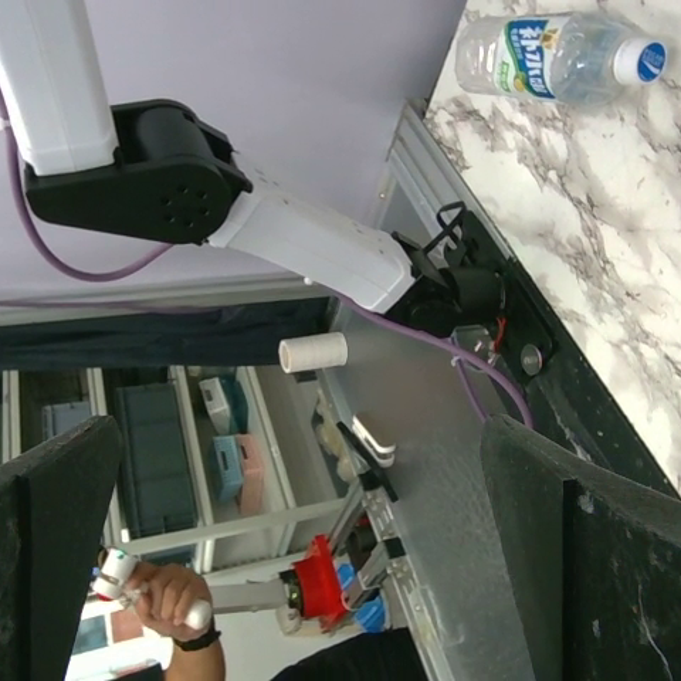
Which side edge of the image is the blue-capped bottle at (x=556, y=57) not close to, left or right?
Left

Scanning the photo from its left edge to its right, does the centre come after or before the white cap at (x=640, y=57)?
Before

